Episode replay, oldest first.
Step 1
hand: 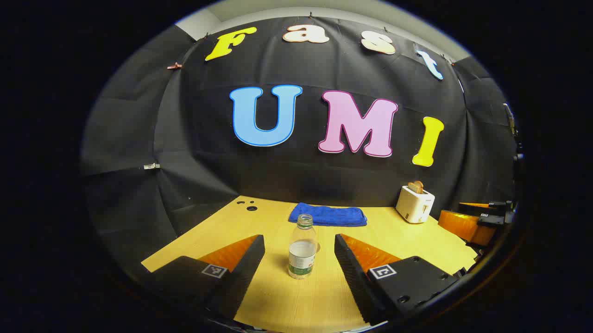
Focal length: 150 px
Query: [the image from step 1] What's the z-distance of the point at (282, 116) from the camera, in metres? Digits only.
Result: 0.571
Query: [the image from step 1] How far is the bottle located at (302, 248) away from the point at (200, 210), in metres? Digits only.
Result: 0.693
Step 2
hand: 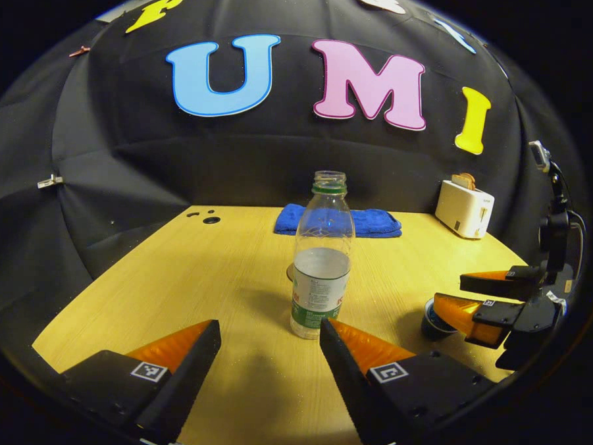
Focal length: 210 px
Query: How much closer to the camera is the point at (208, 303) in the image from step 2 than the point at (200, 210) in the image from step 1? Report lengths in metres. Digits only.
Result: 0.393
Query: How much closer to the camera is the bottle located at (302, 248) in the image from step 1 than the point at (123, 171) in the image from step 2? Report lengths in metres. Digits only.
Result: 0.256
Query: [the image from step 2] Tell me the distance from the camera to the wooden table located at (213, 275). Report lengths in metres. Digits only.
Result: 0.341
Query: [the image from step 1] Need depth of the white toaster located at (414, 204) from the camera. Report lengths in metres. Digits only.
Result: 0.488
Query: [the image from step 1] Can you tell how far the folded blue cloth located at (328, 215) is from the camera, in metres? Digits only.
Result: 0.584
